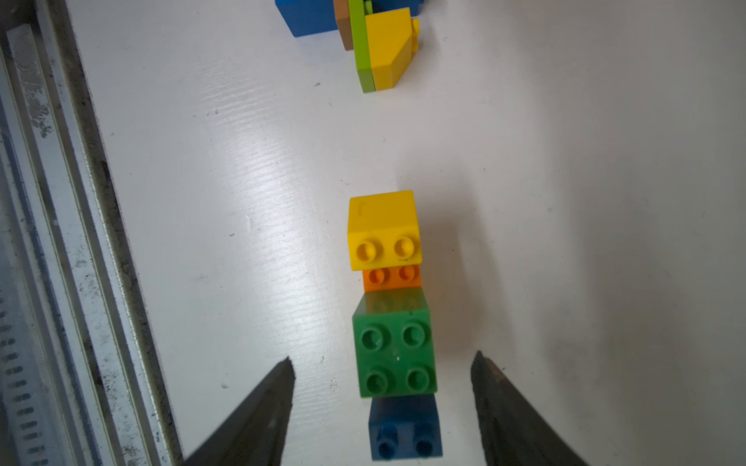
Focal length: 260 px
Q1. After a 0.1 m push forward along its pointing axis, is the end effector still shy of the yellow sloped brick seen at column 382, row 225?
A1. no

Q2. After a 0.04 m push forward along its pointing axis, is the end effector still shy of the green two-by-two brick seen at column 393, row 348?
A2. no

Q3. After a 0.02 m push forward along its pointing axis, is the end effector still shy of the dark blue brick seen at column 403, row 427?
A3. no

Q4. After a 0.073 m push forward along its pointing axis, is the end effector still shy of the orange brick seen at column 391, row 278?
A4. no

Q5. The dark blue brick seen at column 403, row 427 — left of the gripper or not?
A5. no

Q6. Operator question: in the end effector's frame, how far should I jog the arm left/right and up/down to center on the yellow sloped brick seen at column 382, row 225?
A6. right by 0.002 m / up by 0.033 m

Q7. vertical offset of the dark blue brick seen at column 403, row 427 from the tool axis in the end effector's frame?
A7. down by 0.041 m

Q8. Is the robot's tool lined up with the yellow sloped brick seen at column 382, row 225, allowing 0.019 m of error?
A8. no

